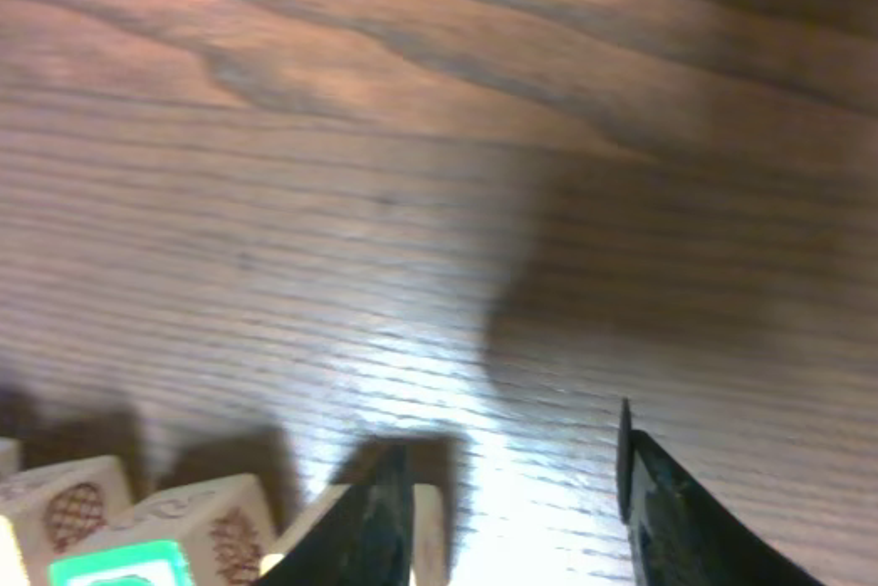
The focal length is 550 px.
Does a push to the left in the image carry the block at column 187, row 541 away from or toward the cube at column 430, row 551?
away from
Which way, left or right, should the view swing so the shot moves off the cube at column 430, row 551 and onto the block at column 187, row 541?
left
